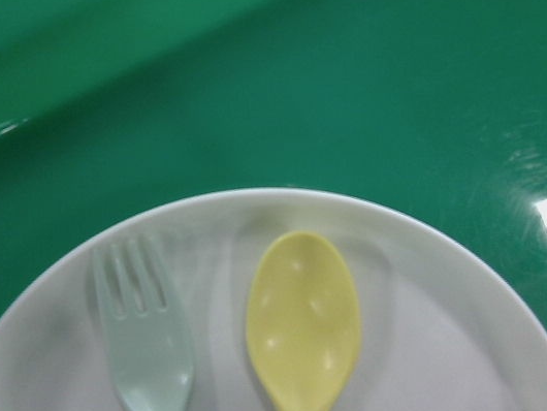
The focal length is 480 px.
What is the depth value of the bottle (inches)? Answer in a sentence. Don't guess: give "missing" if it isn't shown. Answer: missing
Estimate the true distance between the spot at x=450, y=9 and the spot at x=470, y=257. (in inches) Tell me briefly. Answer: Just about 3.2 inches.
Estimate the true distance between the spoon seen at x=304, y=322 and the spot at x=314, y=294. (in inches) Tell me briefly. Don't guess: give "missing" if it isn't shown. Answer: Around 0.4 inches, point to point.
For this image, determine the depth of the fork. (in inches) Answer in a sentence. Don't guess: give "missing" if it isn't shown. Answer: The fork sits about 6.0 inches away.
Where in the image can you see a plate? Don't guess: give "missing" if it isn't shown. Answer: x=475, y=373
